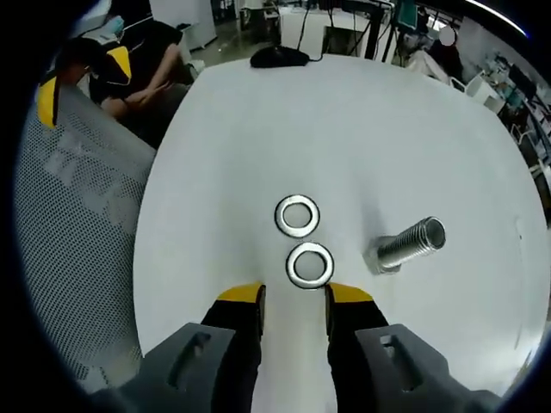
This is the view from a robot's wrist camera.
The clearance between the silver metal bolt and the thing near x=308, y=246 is 25mm.
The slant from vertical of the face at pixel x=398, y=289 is 90°.
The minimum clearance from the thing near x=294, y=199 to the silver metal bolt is 45mm.
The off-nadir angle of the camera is 25°.
